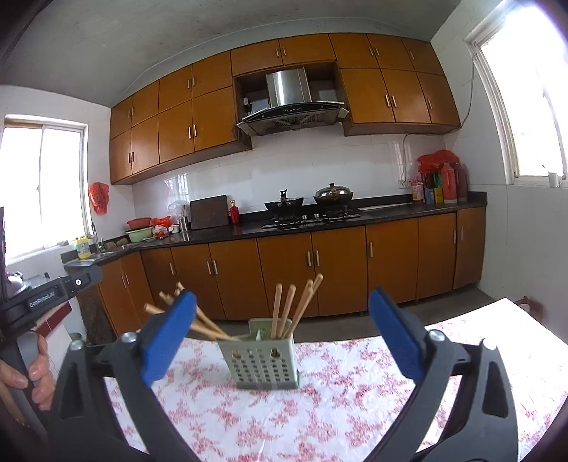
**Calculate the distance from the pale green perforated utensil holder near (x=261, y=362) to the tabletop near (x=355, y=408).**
approximately 0.6 feet

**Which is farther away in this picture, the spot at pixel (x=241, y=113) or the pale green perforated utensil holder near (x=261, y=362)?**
the spot at pixel (x=241, y=113)

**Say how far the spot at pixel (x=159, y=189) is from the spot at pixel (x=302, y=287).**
approximately 6.2 feet

